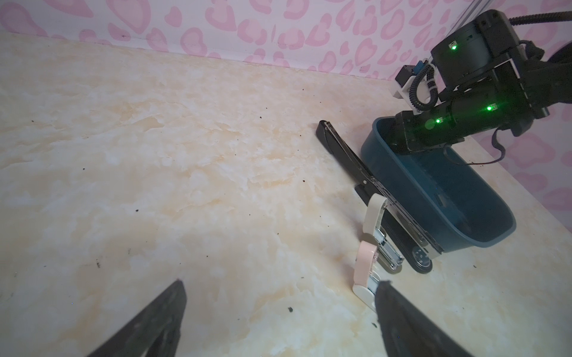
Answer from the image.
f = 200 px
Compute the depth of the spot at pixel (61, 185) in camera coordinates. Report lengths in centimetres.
Approx. 23.4cm

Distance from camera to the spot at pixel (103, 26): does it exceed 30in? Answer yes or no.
No

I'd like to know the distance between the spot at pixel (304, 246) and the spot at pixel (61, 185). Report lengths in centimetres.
Approx. 30.1cm

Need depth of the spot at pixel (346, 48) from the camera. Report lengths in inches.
Approx. 23.4in

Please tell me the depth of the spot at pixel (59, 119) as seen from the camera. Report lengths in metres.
Approx. 0.282m

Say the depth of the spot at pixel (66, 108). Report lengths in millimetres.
Approx. 295mm

